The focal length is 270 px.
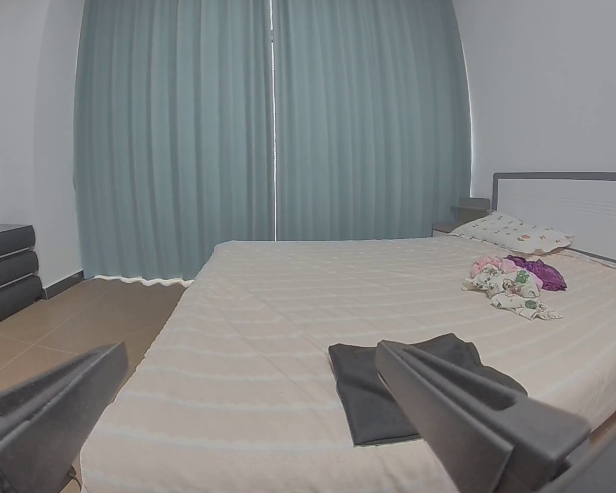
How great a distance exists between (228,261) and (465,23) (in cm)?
271.9

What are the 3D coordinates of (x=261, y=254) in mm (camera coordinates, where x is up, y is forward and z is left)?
(-44, 1398, 236)

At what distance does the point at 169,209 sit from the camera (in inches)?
73.70

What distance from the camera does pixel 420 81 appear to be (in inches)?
76.86

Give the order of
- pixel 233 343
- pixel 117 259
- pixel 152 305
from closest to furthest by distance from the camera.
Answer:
1. pixel 233 343
2. pixel 152 305
3. pixel 117 259

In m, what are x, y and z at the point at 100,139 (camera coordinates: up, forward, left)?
(0.821, 1.622, 1.600)

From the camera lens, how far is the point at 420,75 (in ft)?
6.366

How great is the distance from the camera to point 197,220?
192.8 centimetres

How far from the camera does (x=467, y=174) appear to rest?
2.222m

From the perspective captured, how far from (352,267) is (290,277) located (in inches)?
12.11

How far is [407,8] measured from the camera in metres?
1.783

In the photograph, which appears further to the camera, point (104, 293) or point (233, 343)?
point (104, 293)

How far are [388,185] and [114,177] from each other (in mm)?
2163

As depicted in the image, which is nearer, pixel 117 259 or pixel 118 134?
pixel 118 134

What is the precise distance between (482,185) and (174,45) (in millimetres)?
2695

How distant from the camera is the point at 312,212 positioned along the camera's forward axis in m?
2.046

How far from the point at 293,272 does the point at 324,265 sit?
0.180 meters

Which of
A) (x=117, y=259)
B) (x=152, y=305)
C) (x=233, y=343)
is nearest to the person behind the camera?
(x=233, y=343)

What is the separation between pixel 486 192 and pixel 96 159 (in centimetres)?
315.3

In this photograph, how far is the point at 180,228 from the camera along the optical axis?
1.927 meters

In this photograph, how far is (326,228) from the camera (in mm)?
2092

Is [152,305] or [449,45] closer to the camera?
[152,305]

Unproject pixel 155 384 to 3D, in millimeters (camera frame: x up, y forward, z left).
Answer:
(-257, 415, 260)
